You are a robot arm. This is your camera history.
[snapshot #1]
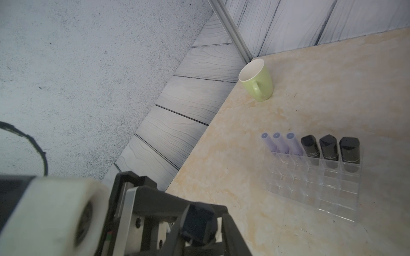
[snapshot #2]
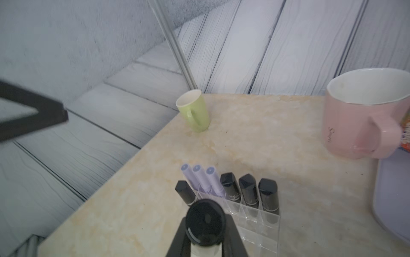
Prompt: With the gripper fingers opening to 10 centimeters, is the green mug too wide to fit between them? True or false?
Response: False.

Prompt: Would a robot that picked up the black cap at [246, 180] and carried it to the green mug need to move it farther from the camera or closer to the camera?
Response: farther

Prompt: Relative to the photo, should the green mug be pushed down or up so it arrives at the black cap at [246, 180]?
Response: down

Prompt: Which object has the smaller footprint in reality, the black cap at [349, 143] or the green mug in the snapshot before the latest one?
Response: black cap

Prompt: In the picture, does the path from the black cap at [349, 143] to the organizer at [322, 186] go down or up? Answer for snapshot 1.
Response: down

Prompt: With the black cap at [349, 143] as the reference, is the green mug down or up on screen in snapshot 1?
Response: up

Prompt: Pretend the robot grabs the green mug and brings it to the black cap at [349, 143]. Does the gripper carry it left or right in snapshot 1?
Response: right

